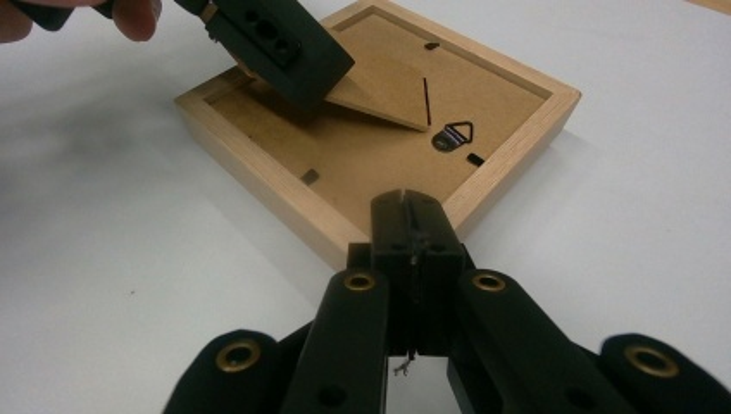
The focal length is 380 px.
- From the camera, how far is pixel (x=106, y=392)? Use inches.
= 4.6
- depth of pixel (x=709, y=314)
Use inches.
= 5.2
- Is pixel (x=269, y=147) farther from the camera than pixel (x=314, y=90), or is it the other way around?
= pixel (x=269, y=147)
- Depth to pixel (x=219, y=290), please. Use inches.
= 5.4
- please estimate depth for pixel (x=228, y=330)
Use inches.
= 5.1
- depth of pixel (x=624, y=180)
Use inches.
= 6.6
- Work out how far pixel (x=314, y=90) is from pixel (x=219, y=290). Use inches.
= 3.1
